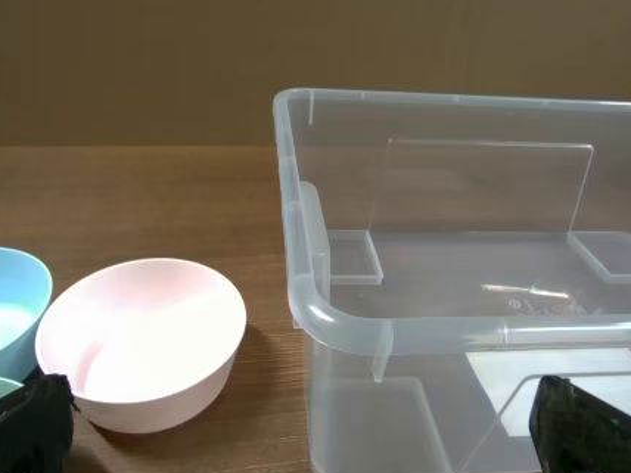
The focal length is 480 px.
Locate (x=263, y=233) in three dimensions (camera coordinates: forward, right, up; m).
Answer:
(0.448, -0.049, 0.003)

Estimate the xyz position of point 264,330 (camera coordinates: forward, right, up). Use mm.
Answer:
(345, -37, -68)

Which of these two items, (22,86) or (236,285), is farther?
(22,86)

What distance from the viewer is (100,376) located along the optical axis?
29.9 centimetres

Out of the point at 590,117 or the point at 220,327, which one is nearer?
the point at 220,327

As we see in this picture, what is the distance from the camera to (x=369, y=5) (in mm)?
539

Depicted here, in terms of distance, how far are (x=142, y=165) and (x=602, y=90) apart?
61.0 cm

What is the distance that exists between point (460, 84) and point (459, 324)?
1.689ft

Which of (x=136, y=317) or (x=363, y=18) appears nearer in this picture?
(x=136, y=317)

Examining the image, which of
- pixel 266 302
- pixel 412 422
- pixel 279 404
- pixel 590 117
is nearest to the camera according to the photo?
pixel 412 422

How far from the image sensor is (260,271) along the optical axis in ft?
1.32

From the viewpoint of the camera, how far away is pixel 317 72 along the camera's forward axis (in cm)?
57.6

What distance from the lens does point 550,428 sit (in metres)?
0.09

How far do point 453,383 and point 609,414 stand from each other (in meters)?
0.12

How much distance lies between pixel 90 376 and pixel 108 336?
0.03 meters

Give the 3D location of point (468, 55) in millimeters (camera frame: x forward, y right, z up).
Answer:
(592, 189, 225)

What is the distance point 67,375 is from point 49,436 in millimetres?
211

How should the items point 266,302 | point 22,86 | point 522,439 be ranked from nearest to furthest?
point 522,439 → point 266,302 → point 22,86

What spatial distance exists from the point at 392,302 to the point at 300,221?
18.9 cm

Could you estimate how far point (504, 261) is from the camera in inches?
17.20

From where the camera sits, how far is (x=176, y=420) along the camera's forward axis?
260mm

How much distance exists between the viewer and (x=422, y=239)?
451 mm

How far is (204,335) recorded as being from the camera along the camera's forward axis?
321 millimetres
